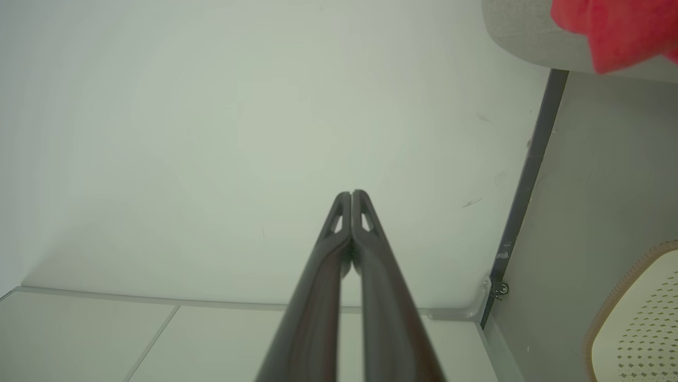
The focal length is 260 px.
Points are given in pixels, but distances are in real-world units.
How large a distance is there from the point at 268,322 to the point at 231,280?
22.4cm

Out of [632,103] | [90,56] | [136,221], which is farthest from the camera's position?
[136,221]

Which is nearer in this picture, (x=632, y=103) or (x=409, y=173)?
(x=632, y=103)

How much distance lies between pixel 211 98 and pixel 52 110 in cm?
49.4

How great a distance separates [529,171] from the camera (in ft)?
2.655

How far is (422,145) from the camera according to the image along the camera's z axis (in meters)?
0.782

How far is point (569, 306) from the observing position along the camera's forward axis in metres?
0.684

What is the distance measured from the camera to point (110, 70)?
684 millimetres

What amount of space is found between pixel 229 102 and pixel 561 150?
93.4 centimetres

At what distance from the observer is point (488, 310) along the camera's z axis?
106.9 centimetres

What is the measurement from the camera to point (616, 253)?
555 mm

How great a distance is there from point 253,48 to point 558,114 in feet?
2.784

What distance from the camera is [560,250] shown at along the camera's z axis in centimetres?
71.8

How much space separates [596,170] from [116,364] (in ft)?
5.103

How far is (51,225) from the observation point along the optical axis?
94.4 centimetres

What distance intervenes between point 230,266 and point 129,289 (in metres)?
0.502

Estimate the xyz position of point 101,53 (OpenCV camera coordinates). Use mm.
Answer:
(-626, -411, 661)

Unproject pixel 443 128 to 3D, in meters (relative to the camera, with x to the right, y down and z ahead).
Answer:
(0.302, -0.235, 0.758)

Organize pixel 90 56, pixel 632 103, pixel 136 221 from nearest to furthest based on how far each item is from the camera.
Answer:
pixel 632 103, pixel 90 56, pixel 136 221

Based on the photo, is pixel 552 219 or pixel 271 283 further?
pixel 271 283

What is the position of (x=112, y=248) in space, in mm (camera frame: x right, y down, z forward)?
(-882, 149, 992)

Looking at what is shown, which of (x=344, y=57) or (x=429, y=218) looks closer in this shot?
(x=344, y=57)

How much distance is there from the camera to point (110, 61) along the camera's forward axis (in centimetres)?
67.2
